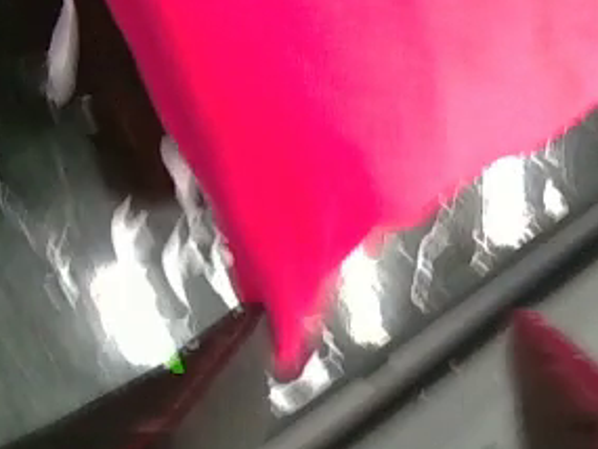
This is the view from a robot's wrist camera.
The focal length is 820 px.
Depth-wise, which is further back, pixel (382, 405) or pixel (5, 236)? Pixel (382, 405)
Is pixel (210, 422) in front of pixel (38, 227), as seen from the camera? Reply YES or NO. YES
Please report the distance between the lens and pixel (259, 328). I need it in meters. Approx. 0.135 meters
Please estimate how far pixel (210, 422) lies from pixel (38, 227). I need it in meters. Approx. 0.082 meters
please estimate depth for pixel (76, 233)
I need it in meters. Approx. 0.172 meters
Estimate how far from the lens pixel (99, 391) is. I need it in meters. Approx. 0.196 meters
